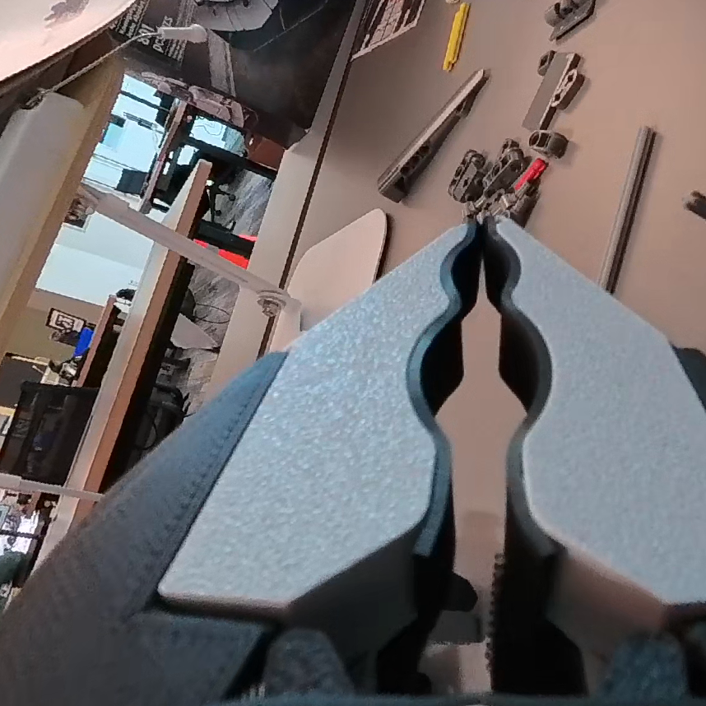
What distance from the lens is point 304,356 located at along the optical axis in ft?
0.32

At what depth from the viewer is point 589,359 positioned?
0.09 meters

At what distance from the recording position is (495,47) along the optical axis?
1.015ft

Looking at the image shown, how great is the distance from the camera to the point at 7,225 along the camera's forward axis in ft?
1.09

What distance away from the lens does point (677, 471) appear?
7.2cm

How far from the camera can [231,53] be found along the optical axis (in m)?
0.62

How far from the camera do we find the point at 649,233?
0.17 m

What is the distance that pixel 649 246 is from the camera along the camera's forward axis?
0.17 meters

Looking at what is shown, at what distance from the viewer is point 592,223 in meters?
0.20
